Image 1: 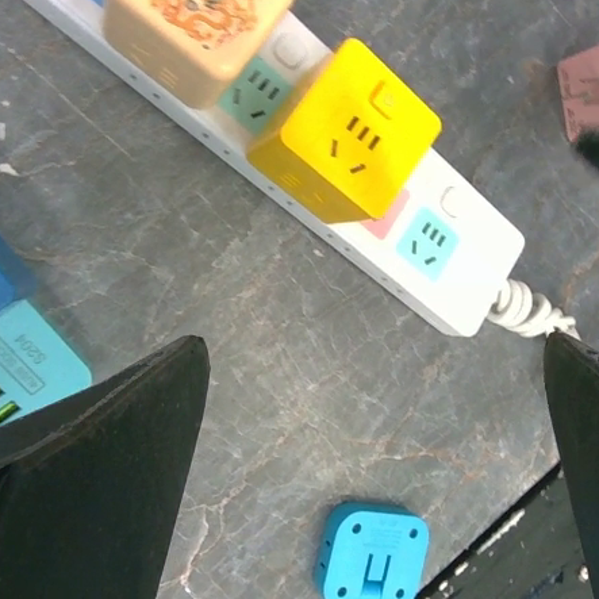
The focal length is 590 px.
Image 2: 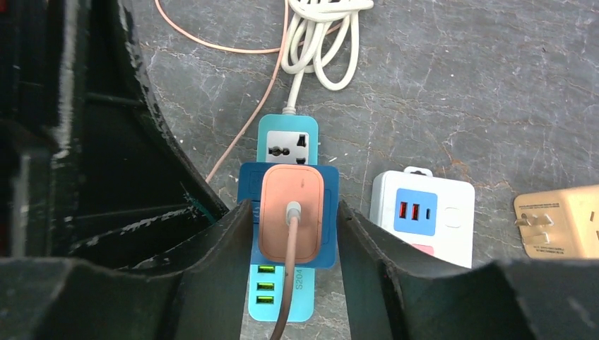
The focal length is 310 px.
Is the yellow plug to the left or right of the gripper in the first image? left
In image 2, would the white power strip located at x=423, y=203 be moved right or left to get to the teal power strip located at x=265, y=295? left
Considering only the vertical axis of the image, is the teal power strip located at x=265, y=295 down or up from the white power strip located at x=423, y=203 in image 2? down
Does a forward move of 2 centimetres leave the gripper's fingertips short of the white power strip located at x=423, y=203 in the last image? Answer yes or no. yes
